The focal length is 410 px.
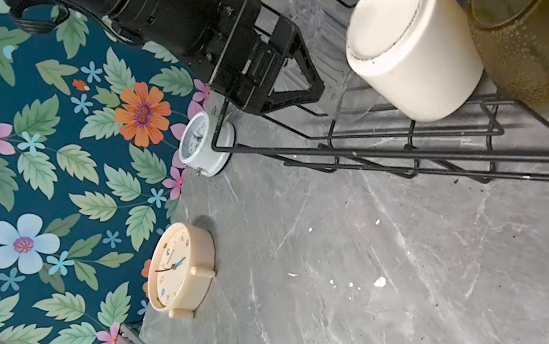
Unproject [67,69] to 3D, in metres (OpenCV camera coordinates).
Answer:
(-0.319, -0.145, 0.747)

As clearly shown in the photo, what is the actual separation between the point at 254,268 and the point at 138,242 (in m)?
0.363

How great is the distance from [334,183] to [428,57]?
0.191 metres

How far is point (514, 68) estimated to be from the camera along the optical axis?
23.7 centimetres

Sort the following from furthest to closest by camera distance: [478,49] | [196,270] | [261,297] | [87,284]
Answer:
[87,284] > [196,270] > [261,297] > [478,49]

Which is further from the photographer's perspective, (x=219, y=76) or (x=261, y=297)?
(x=261, y=297)

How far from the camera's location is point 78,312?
748 millimetres

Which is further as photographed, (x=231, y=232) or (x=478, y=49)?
(x=231, y=232)

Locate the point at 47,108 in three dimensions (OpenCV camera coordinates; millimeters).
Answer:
(-344, -85, 732)

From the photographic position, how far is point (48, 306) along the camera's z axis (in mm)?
725

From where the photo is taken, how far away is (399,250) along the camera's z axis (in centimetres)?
34.8

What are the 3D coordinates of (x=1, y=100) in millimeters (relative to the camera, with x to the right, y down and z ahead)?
(-389, -89, 700)

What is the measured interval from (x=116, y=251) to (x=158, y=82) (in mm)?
297

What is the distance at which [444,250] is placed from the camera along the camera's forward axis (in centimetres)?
31.2

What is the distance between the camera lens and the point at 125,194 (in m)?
0.790

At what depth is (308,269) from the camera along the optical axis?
43.4 centimetres

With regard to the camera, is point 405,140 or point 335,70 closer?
point 405,140

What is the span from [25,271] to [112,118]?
0.885 feet

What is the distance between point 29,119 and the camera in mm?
719

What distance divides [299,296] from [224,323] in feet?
0.469

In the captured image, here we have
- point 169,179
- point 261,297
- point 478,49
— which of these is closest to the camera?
point 478,49

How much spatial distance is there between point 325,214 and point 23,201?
0.514 m

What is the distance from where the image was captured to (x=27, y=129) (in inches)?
28.24
